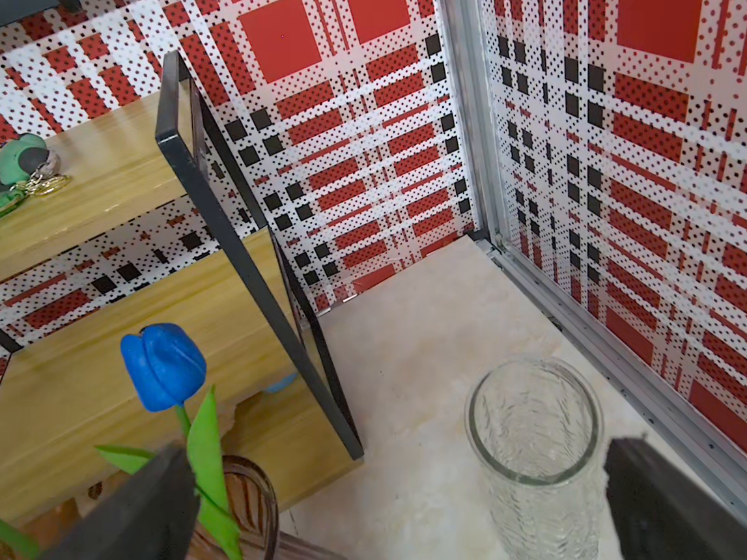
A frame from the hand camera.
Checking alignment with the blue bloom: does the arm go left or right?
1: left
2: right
1
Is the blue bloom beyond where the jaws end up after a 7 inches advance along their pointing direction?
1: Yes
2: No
2
